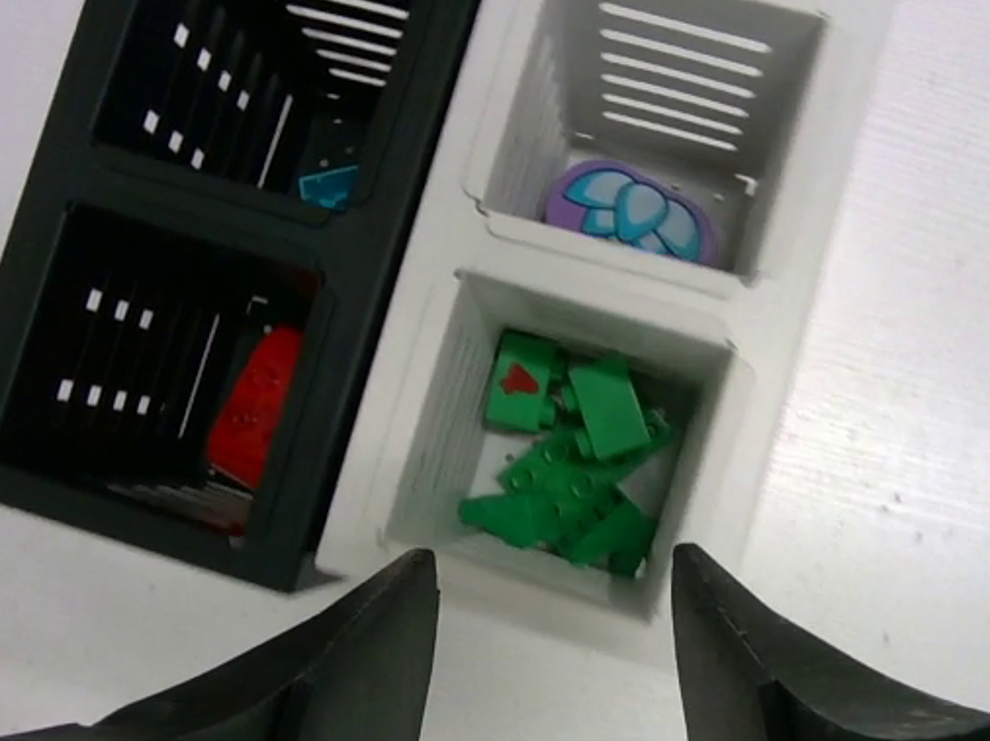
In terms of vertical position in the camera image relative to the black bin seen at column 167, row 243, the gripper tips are further down.
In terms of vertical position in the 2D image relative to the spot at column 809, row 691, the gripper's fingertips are further up.
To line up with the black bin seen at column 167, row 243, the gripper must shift left.
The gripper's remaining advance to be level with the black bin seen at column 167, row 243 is 12 centimeters.
